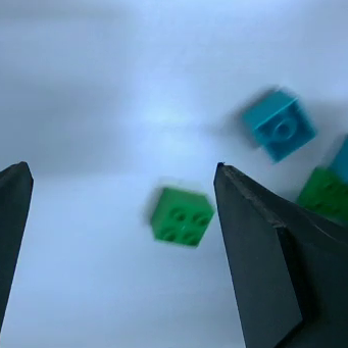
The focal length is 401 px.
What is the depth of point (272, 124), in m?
0.239
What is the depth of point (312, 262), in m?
0.069
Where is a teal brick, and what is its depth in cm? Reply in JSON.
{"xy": [279, 124], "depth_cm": 23.7}
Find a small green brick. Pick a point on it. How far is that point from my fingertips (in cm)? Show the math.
Where the fingertips would meet: at (121, 172), depth ~ 14.9 cm
Small green brick: at (182, 216), depth ~ 25.7 cm
Ahead = object depth - fingertip depth = 25.7 - 14.9 = 10.8 cm
Right of the fingertips ~ 3.4 cm
Down from the fingertips ~ 4.1 cm
Distance = sqrt(ahead**2 + right**2 + down**2) = sqrt(10.8**2 + 3.4**2 + 4.1**2) = 12.0 cm
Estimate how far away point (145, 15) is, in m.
0.222
